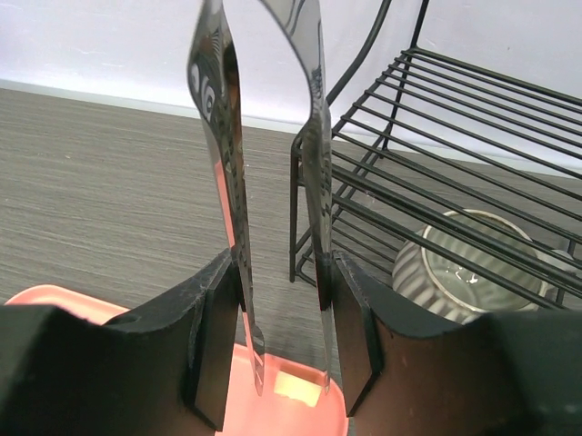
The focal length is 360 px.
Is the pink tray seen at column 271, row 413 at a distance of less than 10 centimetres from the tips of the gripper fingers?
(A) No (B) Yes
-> A
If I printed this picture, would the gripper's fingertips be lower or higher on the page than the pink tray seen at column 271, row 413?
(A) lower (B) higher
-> B
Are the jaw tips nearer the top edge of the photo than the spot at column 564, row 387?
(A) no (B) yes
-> B
